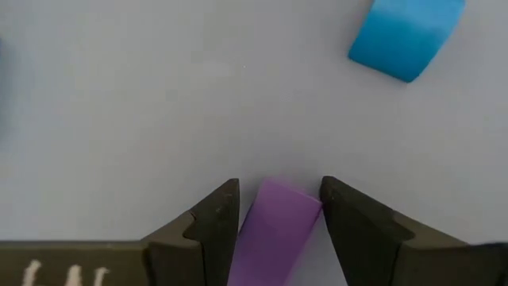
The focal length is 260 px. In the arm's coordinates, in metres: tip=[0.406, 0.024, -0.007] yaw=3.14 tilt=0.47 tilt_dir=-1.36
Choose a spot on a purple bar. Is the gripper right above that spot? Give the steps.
Purple bar: at (282, 214)
Spot straight below the gripper: (280, 188)
Offset right in the image ≈ 0.001 m
Offset up in the image ≈ -0.009 m
Image right, in the arm's axes = (cos(yaw), sin(yaw)) = (cos(3.14), sin(3.14)) = (-1.000, 0.002)
Image up, in the arm's axes = (-sin(yaw), cos(yaw)) = (-0.002, -1.000)
Move = offset right · image right + offset up · image up = 0.001 · (-1.000, 0.002) + (-0.009) · (-0.002, -1.000) = (-0.001, 0.009) m
Goal = tip + move = (0.406, 0.024) + (-0.001, 0.009) = (0.405, 0.033) m
Length of the move = √((-0.001)² + 0.009²) = 0.009 m
Lined up (within 0.02 m)? 0.009 < 0.02, so yes
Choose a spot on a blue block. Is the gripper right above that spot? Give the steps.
Blue block: at (406, 30)
Spot straight below the gripper: (280, 188)
Offset right in the image ≈ 0.046 m
Offset up in the image ≈ 0.058 m
Image right, in the arm's axes = (cos(yaw), sin(yaw)) = (cos(3.14), sin(3.14)) = (-1.000, 0.002)
Image up, in the arm's axes = (-sin(yaw), cos(yaw)) = (-0.002, -1.000)
Move = offset right · image right + offset up · image up = 0.046 · (-1.000, 0.002) + 0.058 · (-0.002, -1.000) = (-0.046, -0.058) m
Goal = tip + move = (0.406, 0.024) + (-0.046, -0.058) = (0.360, -0.034) m
Length of the move = √((-0.046)² + (-0.058)²) = 0.074 m
Lined up (within 0.02 m)? 0.074 ≥ 0.02, so no
